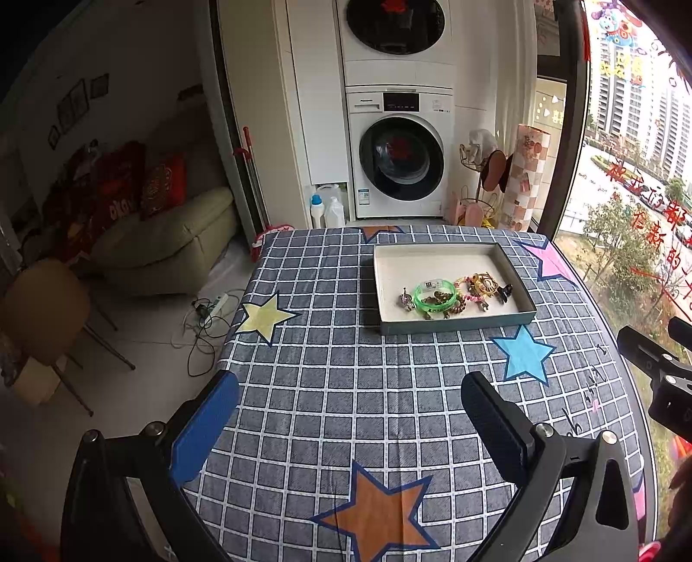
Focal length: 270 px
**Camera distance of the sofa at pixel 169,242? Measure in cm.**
Depth: 98.4 centimetres.

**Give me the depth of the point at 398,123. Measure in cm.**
Roughly 115.9 centimetres.

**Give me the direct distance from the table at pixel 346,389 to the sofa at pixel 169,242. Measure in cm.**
I get 107.3 centimetres.

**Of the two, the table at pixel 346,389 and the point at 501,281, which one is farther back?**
That would be the point at 501,281.

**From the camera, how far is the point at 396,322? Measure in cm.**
I'd estimate 41.0 centimetres.

